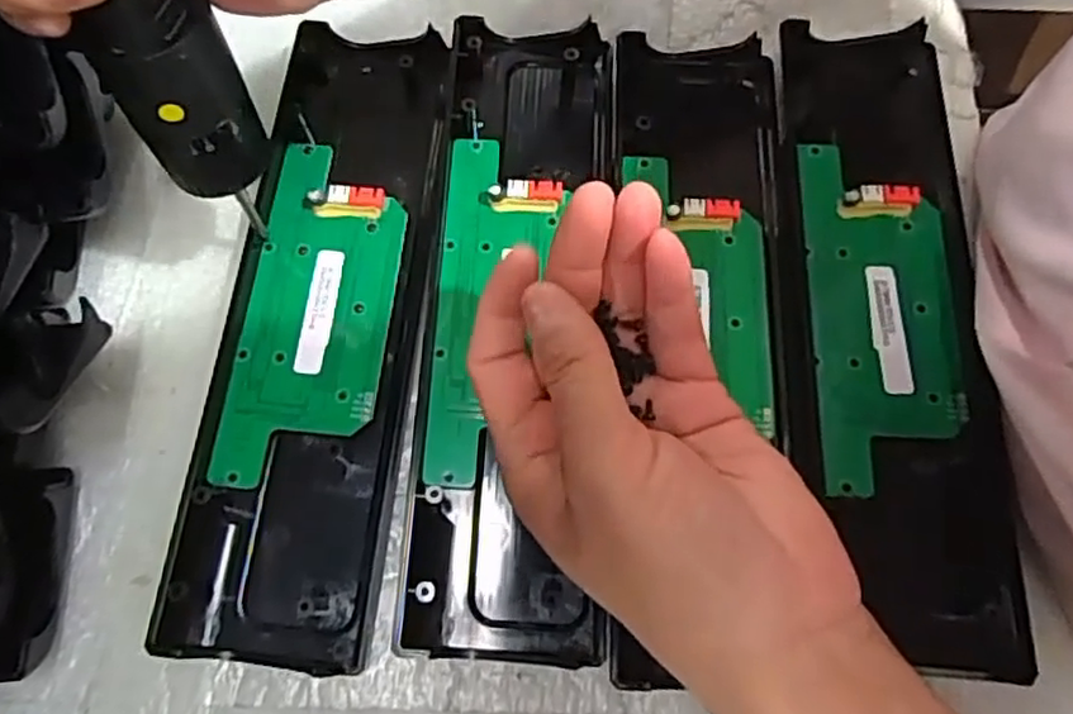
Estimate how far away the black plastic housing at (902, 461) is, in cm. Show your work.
Edges: (806, 21), (919, 670)
Actual size ≈ 24.8 cm
Size in the image = sqrt((919 - 806)^2 + (670 - 21)^2) = 659 px
Focal length ≈ 790 px
Distance = focal length * actual size / size in the image = 790 * 24.8 / 659 = 29.7 cm
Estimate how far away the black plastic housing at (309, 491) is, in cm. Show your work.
Edges: (351, 43), (254, 665)
Actual size ≈ 24.1 cm
Size in the image = sqrt((351 - 254)^2 + (665 - 43)^2) = 630 px
Distance = focal length * actual size / size in the image = 790 * 24.1 / 630 = 30.2 cm
